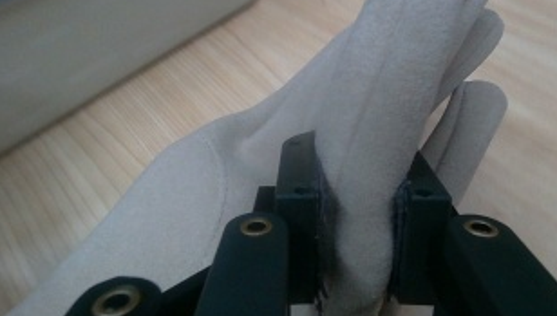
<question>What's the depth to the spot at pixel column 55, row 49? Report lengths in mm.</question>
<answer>199 millimeters.</answer>
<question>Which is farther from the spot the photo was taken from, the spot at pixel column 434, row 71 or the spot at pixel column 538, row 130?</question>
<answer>The spot at pixel column 538, row 130.</answer>
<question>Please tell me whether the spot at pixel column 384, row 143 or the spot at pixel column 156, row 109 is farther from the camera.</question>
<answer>The spot at pixel column 156, row 109.</answer>
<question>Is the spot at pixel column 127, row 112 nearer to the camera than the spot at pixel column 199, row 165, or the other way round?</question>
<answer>The spot at pixel column 199, row 165.</answer>
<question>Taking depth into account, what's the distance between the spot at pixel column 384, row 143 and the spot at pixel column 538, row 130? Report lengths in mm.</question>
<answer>140 millimeters.</answer>
